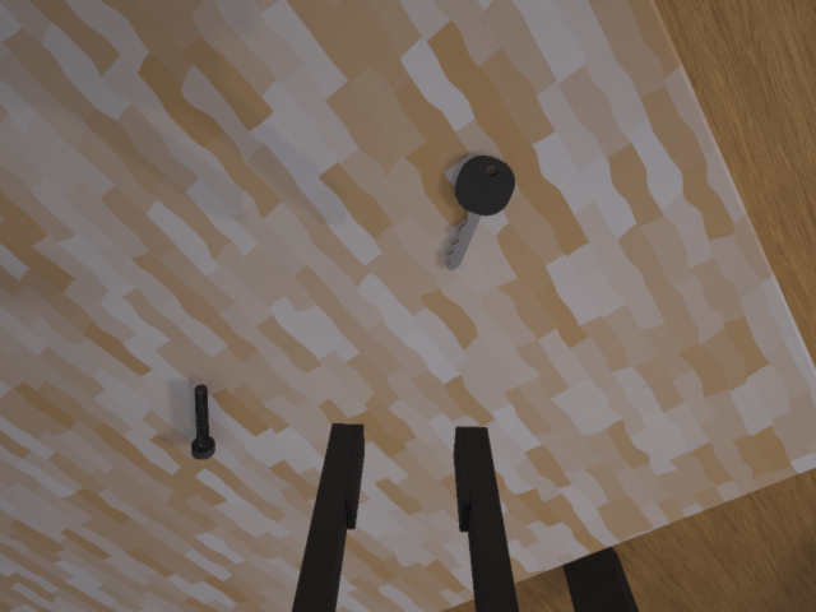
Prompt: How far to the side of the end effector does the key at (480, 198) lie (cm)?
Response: 2.6 cm right, approximately.

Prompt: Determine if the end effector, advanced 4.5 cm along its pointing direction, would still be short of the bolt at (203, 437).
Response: yes

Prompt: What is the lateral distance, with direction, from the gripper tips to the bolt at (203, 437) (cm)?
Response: Roughly 10.4 cm left for the bolt at (203, 437).

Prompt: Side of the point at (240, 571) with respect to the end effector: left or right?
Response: From what I can see, left.

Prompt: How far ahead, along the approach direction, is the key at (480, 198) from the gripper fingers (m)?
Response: I'd say 0.076 m.

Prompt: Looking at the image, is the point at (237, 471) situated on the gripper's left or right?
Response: Left, I think.

